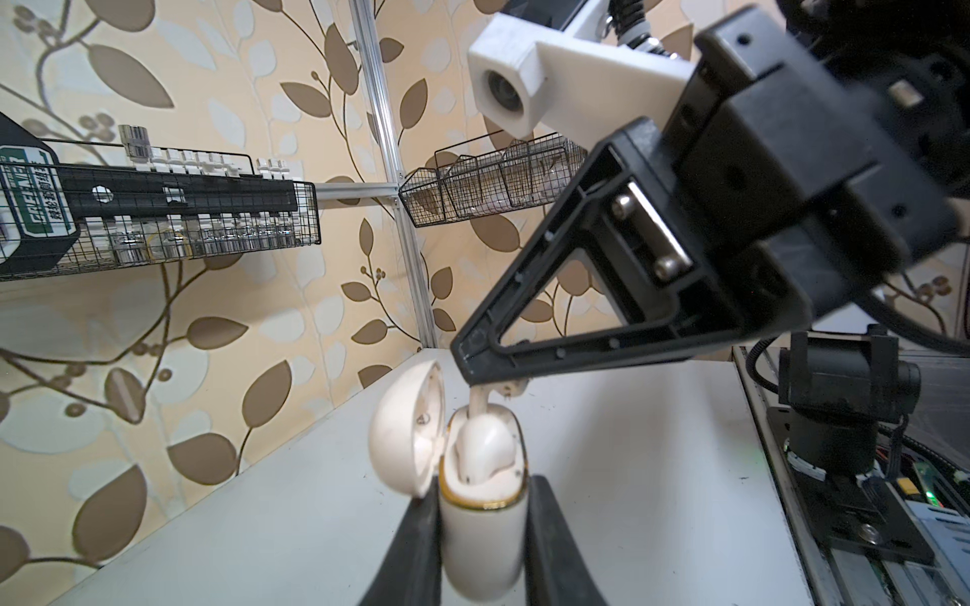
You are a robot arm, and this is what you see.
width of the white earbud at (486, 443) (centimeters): 1.4
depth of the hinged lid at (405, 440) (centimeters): 7.6
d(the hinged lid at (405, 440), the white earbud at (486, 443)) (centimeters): 1.9
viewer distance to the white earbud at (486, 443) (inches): 3.2
